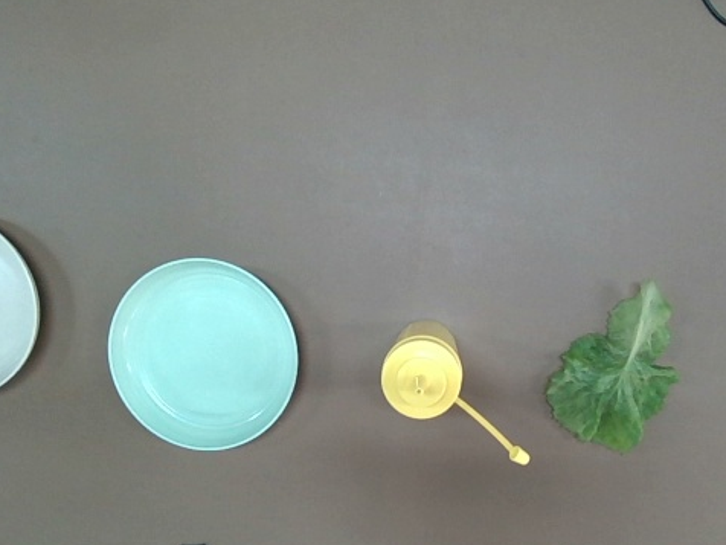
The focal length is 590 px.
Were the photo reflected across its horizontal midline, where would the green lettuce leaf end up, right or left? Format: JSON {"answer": "right"}
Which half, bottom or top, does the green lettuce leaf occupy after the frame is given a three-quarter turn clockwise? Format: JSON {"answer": "top"}
